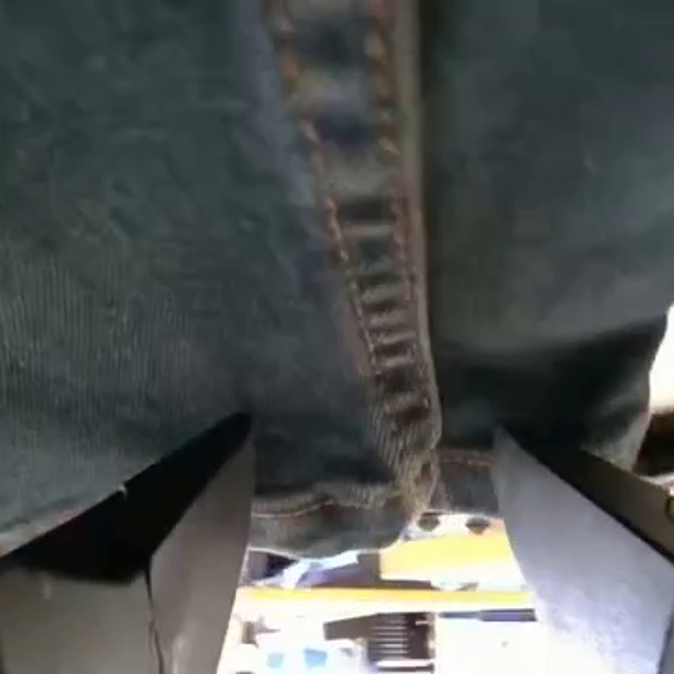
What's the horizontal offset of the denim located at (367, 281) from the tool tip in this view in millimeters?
left by 3

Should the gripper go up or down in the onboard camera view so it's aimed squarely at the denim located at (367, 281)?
up

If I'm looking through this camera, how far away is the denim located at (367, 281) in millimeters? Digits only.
79

